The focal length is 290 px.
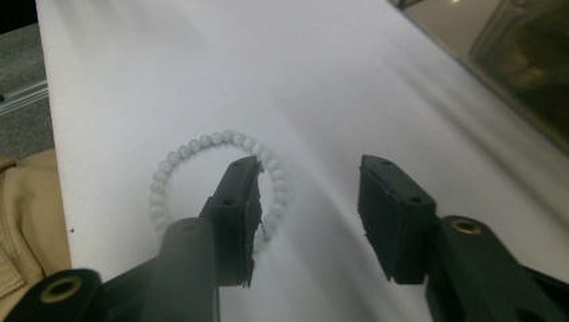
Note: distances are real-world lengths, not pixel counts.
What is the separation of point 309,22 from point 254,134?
9.3 centimetres

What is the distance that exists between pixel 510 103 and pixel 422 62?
0.05m

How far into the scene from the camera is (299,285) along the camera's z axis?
11.4 cm

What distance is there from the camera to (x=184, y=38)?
188 mm

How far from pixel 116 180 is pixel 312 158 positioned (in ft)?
0.31

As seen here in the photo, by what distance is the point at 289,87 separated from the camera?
163 millimetres

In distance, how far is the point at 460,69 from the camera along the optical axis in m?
0.16

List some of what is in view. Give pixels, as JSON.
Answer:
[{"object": "pale bead bracelet", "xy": [201, 152]}]

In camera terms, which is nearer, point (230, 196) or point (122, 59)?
point (230, 196)

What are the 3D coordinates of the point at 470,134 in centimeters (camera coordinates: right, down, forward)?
(9.2, -1.3, 14.3)

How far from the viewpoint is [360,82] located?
0.533 feet

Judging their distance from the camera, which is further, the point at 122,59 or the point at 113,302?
the point at 122,59

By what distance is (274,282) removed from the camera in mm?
115

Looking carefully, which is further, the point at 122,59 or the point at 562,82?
the point at 122,59

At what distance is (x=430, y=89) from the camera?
15.8 cm

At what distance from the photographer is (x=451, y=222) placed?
69mm

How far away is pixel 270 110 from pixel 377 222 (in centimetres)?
9.1

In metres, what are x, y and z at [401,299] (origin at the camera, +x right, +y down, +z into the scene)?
(0.045, 0.053, 0.110)
